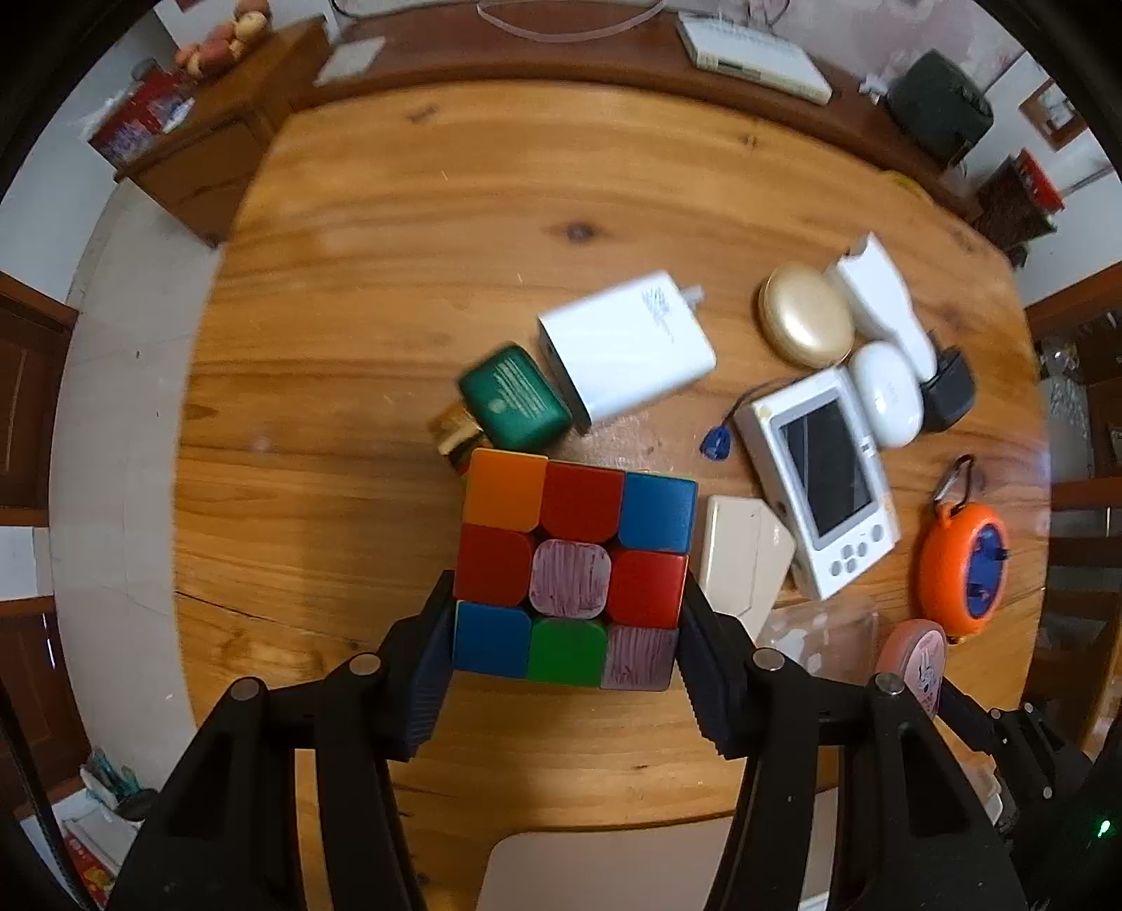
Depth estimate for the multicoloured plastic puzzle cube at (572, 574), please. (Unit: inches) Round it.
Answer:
~4in
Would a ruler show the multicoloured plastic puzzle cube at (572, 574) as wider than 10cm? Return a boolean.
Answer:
false
